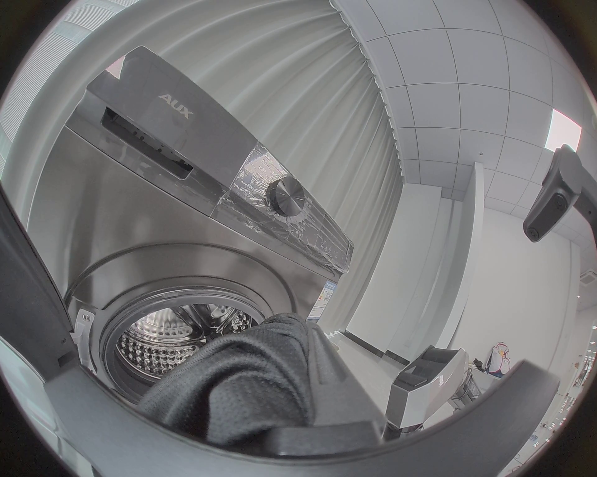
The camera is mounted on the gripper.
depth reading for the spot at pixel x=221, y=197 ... 7.0 in
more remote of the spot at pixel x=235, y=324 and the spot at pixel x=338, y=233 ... the spot at pixel x=235, y=324
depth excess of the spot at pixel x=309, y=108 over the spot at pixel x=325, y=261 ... 18.7 in
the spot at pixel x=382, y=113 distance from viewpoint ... 59.9 in
